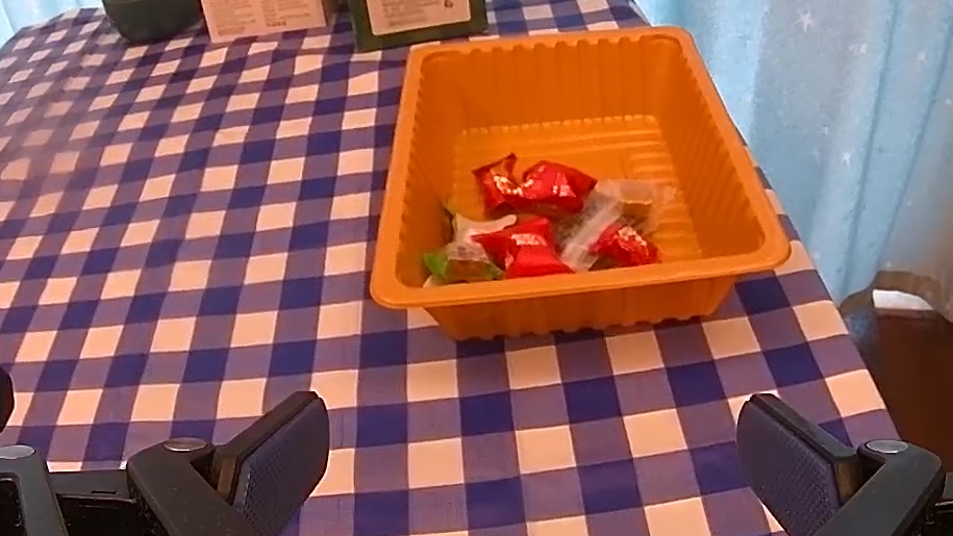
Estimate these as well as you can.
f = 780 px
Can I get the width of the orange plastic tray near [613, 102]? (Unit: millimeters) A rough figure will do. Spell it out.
Two hundred fifteen millimetres.
